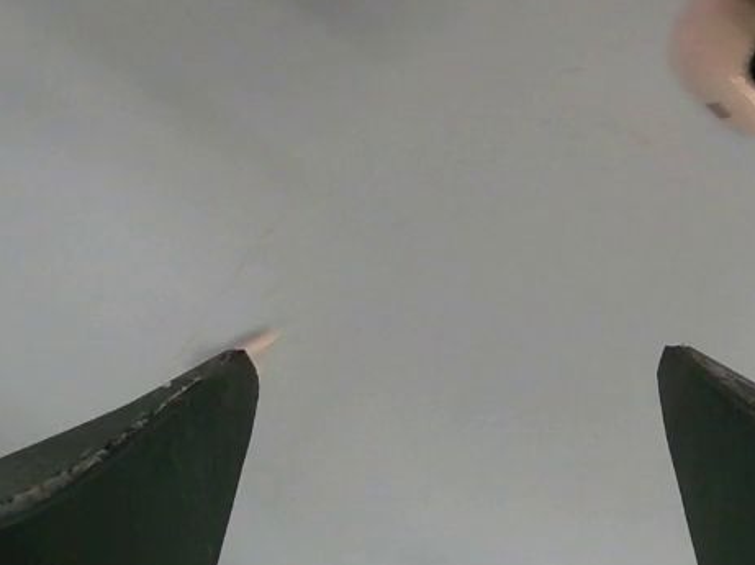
Project the fingertip-to-cream-white earbud at [744, 53] vector onto the approach axis: how long is it? Answer in a sentence. -> The forward offset of the cream-white earbud at [744, 53] from the gripper's fingertips along the gripper's pointing direction is 4.4 inches.
For alignment with the cream-white earbud at [744, 53], would you move the gripper left or right? Answer in a sentence. -> The cream-white earbud at [744, 53] is positioned to the gripper's right.
